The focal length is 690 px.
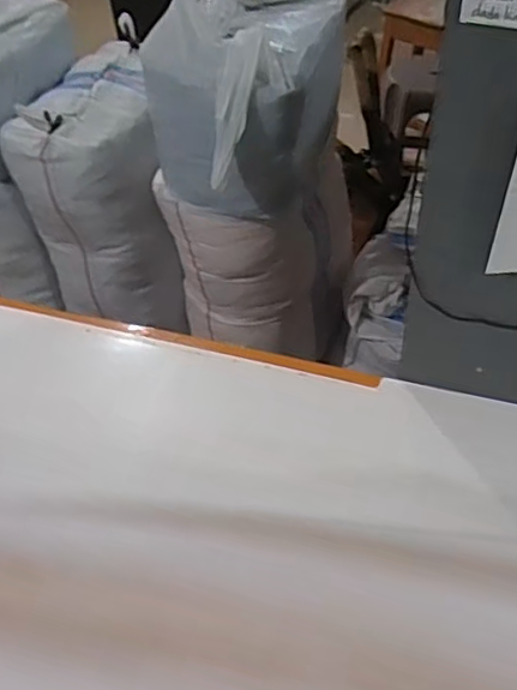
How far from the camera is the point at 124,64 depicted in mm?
1538

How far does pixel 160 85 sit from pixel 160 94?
1.8 centimetres

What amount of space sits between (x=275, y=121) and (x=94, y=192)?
448 millimetres

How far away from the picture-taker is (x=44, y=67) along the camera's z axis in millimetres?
1568

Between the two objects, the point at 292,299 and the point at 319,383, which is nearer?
the point at 319,383

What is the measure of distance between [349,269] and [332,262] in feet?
0.234

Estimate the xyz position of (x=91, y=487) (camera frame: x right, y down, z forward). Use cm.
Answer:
(-23.2, 19.9, 96.5)

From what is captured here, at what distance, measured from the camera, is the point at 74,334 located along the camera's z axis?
1.000 metres

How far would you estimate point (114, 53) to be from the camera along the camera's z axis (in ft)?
5.269

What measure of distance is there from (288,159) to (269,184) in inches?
2.42

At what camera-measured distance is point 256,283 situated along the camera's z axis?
154.8cm

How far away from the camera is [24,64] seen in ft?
4.813

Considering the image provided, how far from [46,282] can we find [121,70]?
0.557 m

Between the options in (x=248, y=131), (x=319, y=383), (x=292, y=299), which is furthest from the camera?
(x=292, y=299)

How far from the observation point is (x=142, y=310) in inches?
66.16

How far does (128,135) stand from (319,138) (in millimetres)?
424

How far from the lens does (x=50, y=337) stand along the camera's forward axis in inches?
39.61

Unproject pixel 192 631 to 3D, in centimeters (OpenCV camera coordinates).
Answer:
(-7.3, 31.8, 76.7)

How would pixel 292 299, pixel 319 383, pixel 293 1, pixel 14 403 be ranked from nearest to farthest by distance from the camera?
pixel 319 383, pixel 14 403, pixel 293 1, pixel 292 299

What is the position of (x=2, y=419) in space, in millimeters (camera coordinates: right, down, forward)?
(-362, 105, 984)

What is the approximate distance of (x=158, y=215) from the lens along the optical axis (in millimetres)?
1505

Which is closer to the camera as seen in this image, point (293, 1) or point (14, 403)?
point (14, 403)

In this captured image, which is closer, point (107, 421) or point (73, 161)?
point (107, 421)
